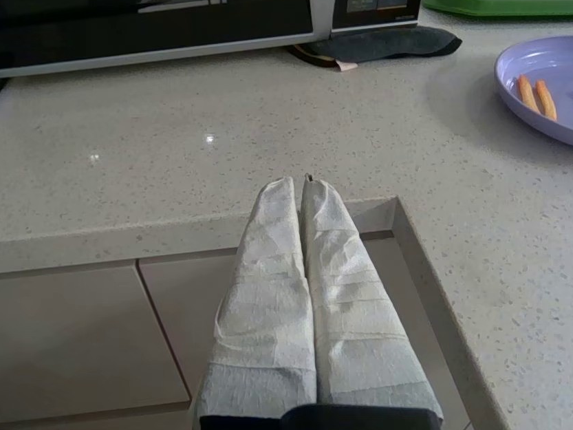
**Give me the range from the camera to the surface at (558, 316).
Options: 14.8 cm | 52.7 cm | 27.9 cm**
27.9 cm

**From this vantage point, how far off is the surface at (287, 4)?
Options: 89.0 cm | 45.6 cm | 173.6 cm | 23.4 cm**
45.6 cm

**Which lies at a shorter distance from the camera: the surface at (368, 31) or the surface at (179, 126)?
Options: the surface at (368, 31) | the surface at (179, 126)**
the surface at (179, 126)

